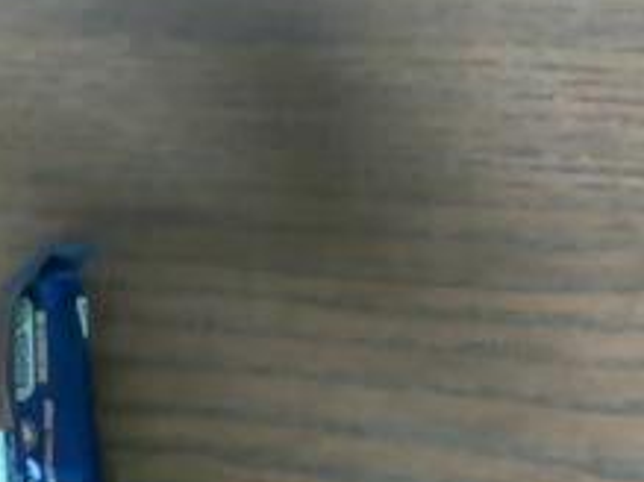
depth gap the surface at [419, 95] vs the surface at [42, 465] (inches)	2.6
the surface at [116, 321] depth from viewpoint (inches)	9.7
the surface at [360, 224] depth estimate (inches)	10.2
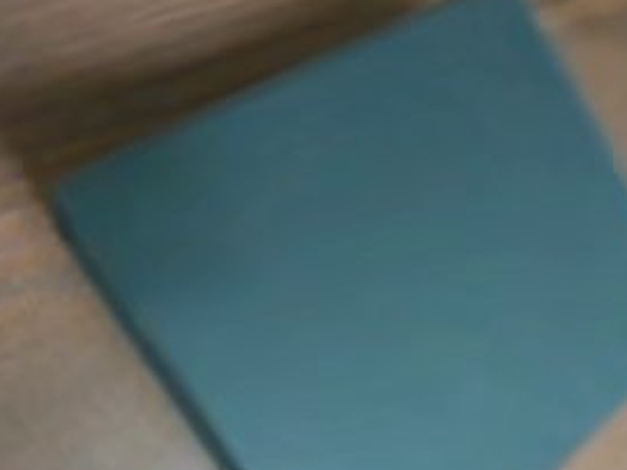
the surface at [381, 381] depth from viewpoint (inches)	10.5
the surface at [316, 425] depth estimate (inches)	10.2
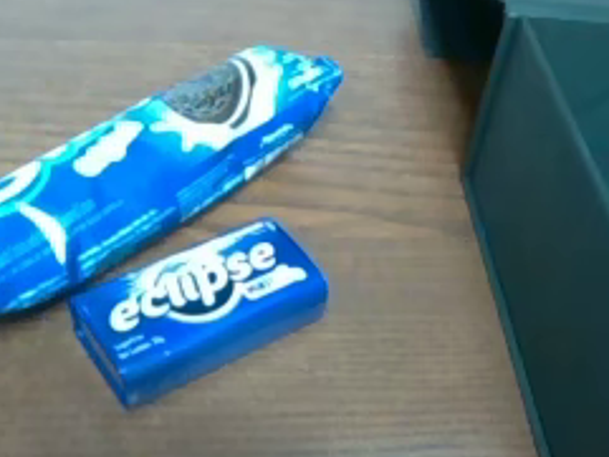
the surface at [208, 415] depth from viewpoint (inches)	10.2
the surface at [423, 208] depth estimate (inches)	13.5
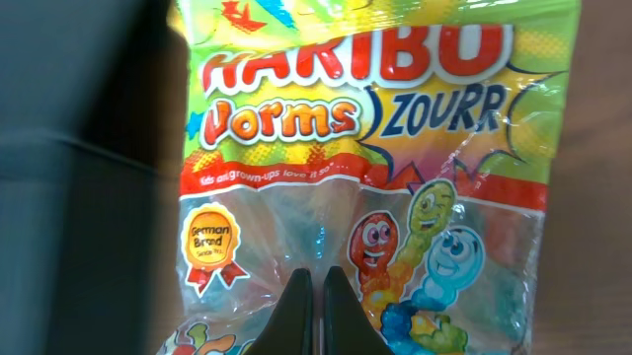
the surface at [15, 191] depth from viewpoint (inches)	6.2
the surface at [563, 226] depth estimate (inches)	7.6
